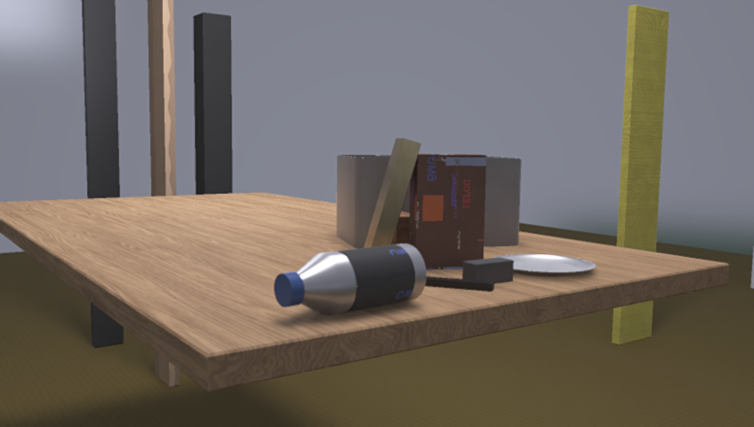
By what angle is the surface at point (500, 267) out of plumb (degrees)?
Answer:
1 deg.
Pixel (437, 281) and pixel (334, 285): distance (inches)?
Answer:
7 inches.
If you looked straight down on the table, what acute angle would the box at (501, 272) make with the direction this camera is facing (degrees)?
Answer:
58 deg.
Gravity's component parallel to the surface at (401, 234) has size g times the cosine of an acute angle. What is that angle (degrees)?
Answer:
0 deg.
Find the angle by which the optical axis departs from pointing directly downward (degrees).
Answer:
84 deg.
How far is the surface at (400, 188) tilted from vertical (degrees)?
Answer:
0 deg.
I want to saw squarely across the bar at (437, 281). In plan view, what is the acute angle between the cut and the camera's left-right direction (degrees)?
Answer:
71 deg.
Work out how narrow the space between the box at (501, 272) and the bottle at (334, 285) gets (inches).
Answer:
4 inches.
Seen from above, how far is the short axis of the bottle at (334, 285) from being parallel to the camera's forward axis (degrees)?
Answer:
40 deg.
